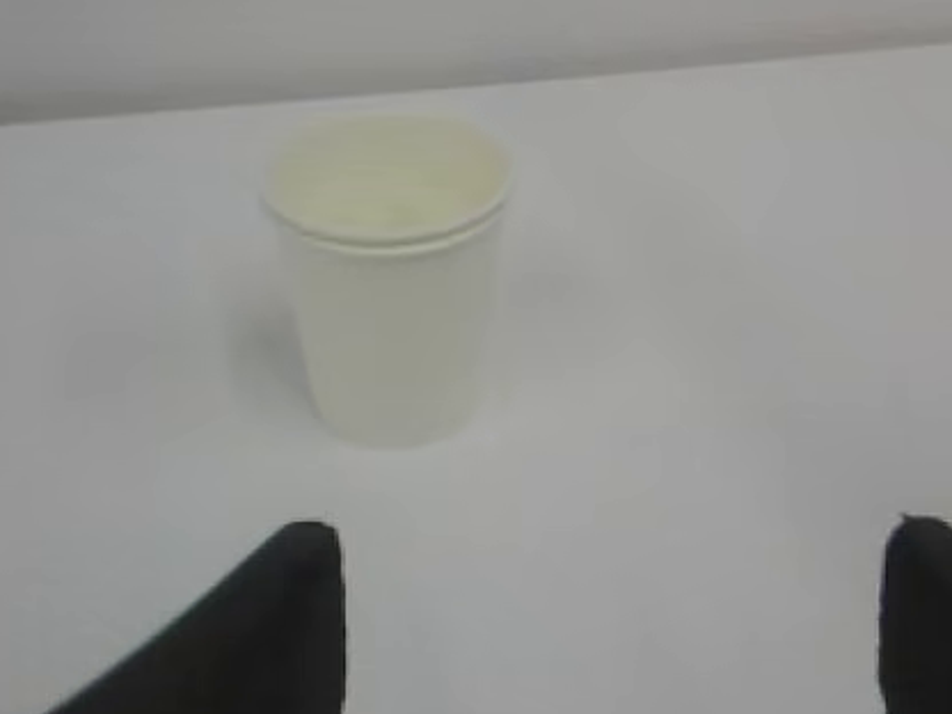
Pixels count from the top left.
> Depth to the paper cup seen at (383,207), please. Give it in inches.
About 13.4 inches.
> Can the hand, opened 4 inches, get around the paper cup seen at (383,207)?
Yes.
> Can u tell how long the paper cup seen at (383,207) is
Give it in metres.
About 0.099 metres.
